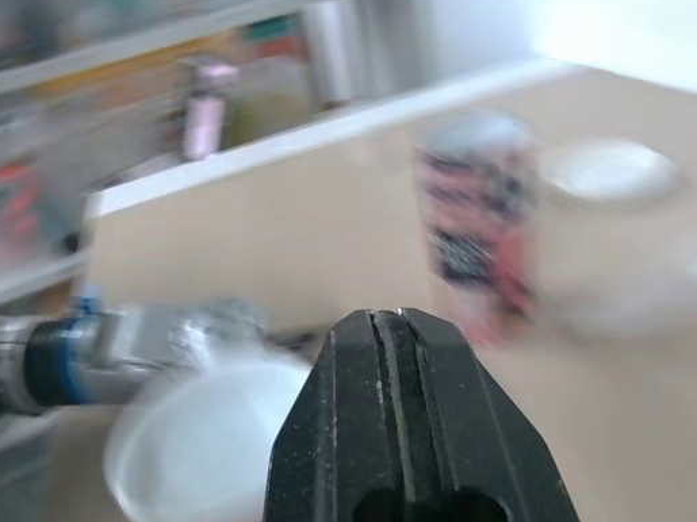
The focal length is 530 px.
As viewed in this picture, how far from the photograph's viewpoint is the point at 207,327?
0.318m

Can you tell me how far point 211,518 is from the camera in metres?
0.150

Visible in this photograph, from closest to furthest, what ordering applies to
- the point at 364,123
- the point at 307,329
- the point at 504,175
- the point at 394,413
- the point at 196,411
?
the point at 394,413, the point at 196,411, the point at 504,175, the point at 307,329, the point at 364,123

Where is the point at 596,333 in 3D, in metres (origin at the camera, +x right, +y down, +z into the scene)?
(0.170, 0.050, 0.362)

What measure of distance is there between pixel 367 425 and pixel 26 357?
0.338 m

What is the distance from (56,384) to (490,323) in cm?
28.4

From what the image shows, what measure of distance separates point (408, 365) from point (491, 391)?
1.1cm

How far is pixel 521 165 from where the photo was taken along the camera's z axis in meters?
0.305

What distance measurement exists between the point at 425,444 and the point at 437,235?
29.1 cm

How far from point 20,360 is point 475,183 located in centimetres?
30.0

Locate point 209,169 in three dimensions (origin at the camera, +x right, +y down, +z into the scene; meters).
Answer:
(-0.210, -0.137, 0.800)

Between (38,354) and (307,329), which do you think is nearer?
(38,354)

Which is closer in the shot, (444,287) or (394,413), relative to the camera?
(394,413)

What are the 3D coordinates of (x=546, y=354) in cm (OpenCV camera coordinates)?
(13.4, 6.4, 35.8)

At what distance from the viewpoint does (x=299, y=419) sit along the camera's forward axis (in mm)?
66

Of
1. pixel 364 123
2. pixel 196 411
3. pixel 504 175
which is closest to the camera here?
pixel 196 411

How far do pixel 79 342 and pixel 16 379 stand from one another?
1.88 inches

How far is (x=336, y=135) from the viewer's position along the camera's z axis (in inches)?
32.02

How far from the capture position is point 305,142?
81.8 centimetres

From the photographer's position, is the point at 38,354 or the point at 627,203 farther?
the point at 627,203

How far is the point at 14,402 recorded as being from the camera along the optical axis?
33.2 cm

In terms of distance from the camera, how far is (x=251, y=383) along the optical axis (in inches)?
7.28

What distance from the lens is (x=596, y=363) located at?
34.3 centimetres
